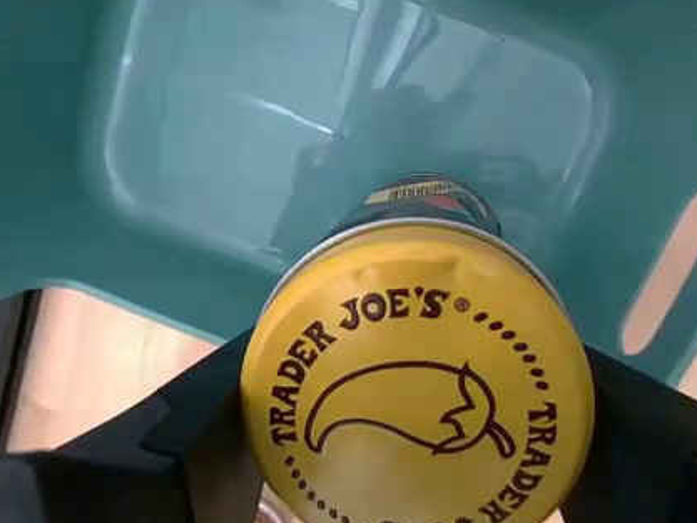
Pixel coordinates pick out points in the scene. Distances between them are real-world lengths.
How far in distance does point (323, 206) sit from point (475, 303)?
0.141 meters

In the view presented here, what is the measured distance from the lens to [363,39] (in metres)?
0.185

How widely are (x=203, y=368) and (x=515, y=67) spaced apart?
15.2 centimetres

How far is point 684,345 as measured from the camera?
0.131 m

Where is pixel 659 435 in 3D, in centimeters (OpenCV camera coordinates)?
(3.7, 2.0, 6.3)

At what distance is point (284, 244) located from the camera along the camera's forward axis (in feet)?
0.680

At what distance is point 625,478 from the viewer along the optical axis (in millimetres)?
70

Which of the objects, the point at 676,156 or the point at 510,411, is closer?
the point at 510,411

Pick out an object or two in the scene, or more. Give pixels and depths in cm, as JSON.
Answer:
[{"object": "yellow lid", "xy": [415, 391], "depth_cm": 6.8}]

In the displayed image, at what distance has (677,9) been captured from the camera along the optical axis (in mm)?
138

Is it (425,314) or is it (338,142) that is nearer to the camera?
(425,314)

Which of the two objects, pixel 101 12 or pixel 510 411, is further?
pixel 101 12

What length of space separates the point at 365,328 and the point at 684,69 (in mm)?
137

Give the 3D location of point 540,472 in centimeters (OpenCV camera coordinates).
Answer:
(2.5, 2.7, 6.9)

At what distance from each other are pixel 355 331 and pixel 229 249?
149mm

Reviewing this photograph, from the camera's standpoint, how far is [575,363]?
68 millimetres

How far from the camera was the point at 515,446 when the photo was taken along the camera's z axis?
2.71 inches

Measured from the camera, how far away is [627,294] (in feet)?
0.519
